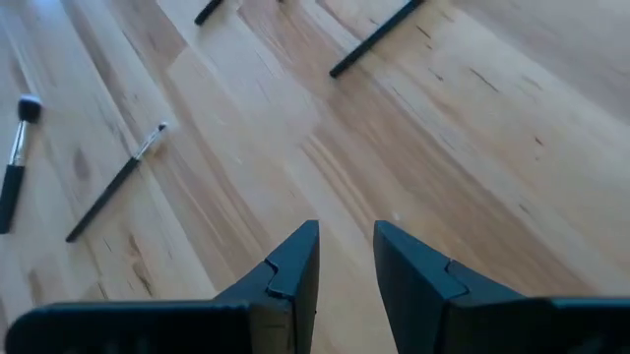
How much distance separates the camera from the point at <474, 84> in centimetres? 16.4 cm
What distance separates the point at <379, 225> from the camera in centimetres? 10.1 cm
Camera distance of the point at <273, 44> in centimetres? 22.0 cm
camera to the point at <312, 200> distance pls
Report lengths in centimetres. 19.1 cm
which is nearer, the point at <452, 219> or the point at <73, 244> the point at <452, 219>
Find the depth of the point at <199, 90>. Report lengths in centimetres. 24.2 cm
